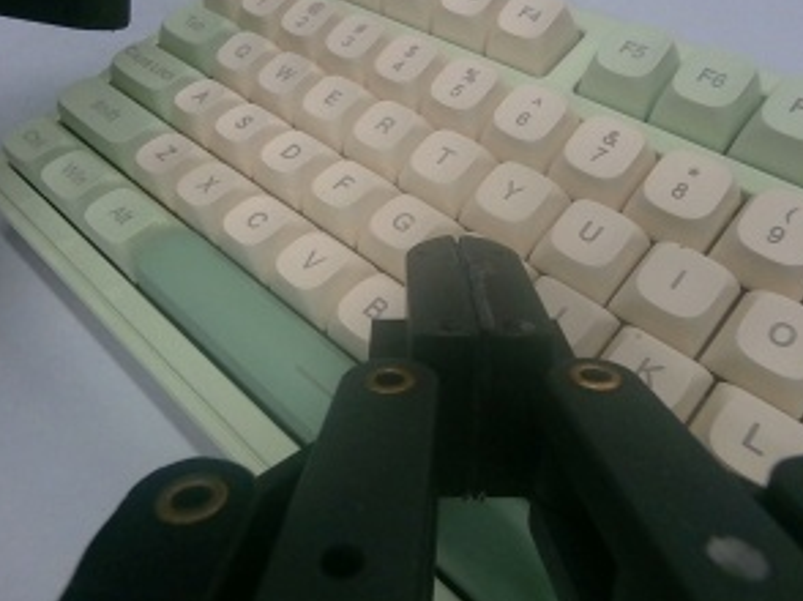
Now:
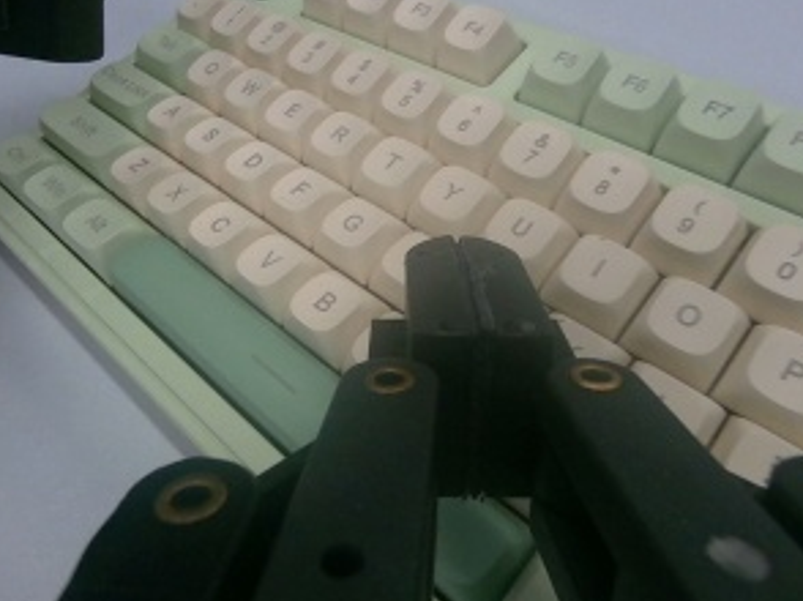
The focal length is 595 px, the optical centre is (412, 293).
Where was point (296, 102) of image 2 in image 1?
[336, 89]
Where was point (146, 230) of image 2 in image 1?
[174, 224]
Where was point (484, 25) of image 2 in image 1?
[542, 12]
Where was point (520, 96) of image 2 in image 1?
[579, 89]
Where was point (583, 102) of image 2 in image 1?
[652, 96]
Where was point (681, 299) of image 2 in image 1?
[774, 316]
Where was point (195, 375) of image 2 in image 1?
[230, 385]
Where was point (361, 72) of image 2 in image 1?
[408, 58]
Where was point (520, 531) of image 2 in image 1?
hidden
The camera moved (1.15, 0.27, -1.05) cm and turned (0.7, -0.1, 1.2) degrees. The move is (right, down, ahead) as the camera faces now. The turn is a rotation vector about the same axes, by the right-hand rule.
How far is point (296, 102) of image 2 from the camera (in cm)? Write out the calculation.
Match in image 1: (336, 89)
Lens distortion: small
With the camera's turn undone = (336, 89) rotated by (-0.7, 0.1, -1.2) degrees = (333, 99)
Disparity in x = 333 − 296 = 37 px
Pixels from centre = 333 − 412 = -79 px
Depth = (focal length × move right − pixels from centre × move ahead) ÷ disparity = (595 × 1.15 − (-79) × (-1.05)) ÷ 37 = (684.25 − 82.95) ÷ 37 = 601.3 ÷ 37 = 16.3 cm
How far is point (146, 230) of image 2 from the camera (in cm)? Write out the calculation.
Match in image 1: (174, 224)
Lens distortion: small
With the camera's turn undone = (174, 224) rotated by (-0.7, 0.1, -1.2) degrees = (174, 236)
Disparity in x = 174 − 146 = 28 px
Pixels from centre = 174 − 412 = -238 px
Depth = (focal length × move right − pixels from centre × move ahead) ÷ disparity = (595 × 1.15 − (-238) × (-1.05)) ÷ 28 = (684.25 − 249.9) ÷ 28 = 434.35 ÷ 28 = 15.5 cm
